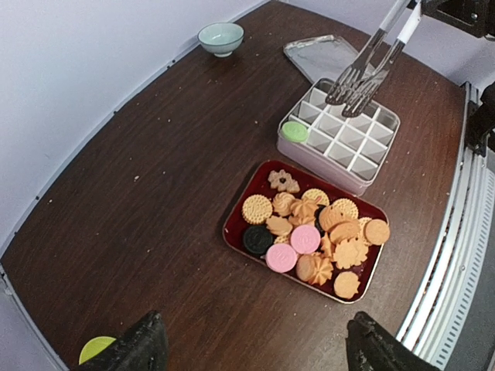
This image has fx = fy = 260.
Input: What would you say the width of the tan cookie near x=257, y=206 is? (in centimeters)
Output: About 4.6 centimeters.
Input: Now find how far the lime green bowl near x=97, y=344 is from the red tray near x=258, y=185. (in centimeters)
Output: About 36.4 centimeters.
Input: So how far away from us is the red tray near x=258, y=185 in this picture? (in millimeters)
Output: About 435 millimeters.
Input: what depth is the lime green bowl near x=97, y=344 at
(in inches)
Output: About 11.5 inches.
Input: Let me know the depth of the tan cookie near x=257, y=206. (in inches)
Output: About 16.1 inches.
